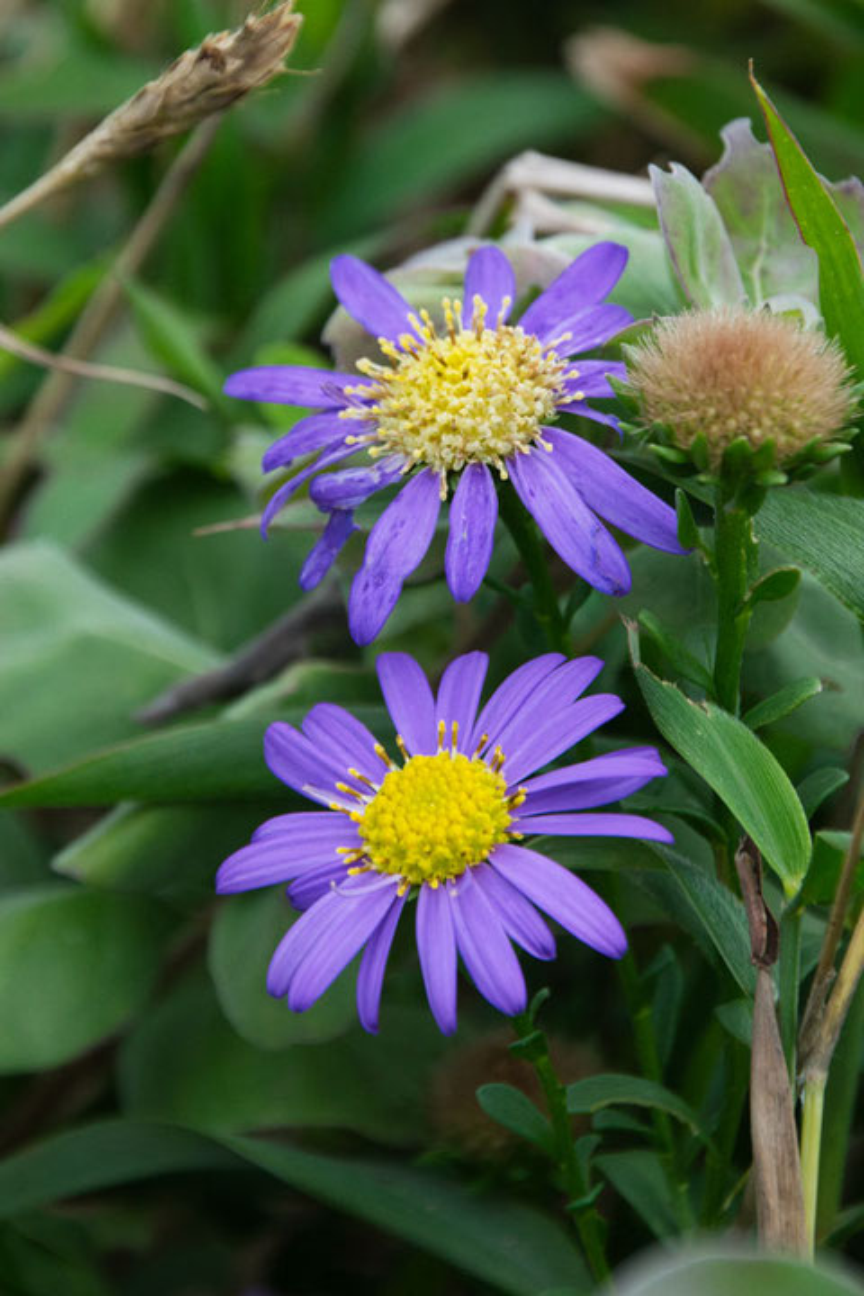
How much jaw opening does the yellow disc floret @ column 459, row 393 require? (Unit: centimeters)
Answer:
1.4 cm
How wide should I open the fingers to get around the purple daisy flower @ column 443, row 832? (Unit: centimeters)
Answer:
3.4 cm
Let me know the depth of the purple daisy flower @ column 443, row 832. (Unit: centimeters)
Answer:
17.1 cm
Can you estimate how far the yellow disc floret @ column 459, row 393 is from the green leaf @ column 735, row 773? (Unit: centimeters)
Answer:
4.1 cm
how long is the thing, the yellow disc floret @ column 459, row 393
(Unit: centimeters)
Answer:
2.0 cm
